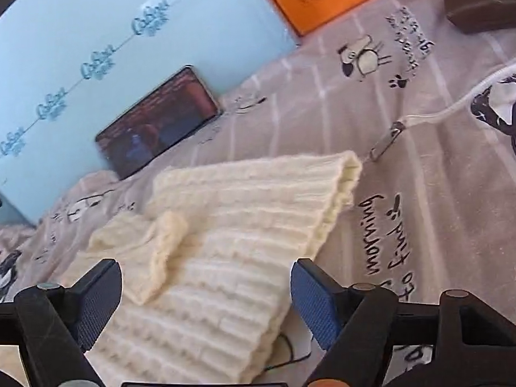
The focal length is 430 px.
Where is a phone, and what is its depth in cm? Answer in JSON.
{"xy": [180, 106], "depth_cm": 51.4}
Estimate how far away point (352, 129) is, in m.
0.262
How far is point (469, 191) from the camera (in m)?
0.155
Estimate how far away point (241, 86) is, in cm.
50.7
